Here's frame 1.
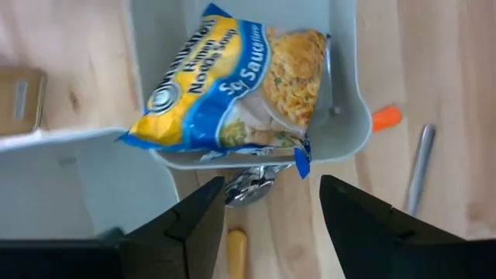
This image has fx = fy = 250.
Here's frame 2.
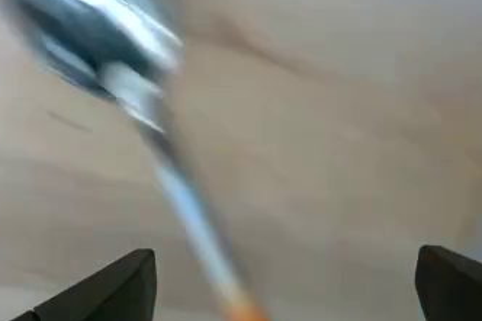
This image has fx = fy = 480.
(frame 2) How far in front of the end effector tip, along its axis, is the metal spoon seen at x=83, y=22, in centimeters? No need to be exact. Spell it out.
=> three centimetres
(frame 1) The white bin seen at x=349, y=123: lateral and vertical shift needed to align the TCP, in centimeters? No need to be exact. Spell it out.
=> six centimetres to the right, one centimetre up
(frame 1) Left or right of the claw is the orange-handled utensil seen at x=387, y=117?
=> right
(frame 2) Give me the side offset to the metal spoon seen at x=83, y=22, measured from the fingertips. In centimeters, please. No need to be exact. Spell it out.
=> five centimetres to the left
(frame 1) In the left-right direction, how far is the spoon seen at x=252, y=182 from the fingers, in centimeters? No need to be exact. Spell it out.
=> one centimetre to the left
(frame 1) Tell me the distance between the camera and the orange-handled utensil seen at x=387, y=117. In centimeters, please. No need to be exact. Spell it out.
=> twenty-one centimetres
